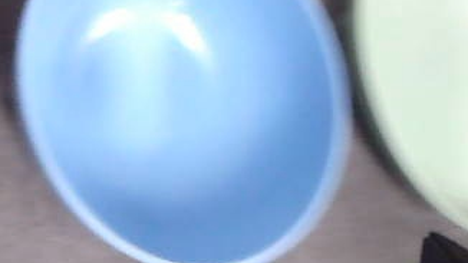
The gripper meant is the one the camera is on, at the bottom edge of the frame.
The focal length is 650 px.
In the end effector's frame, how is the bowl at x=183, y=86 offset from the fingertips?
0.1 centimetres left, 2.6 centimetres down and 17.0 centimetres forward
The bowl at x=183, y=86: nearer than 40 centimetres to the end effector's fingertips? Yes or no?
Yes
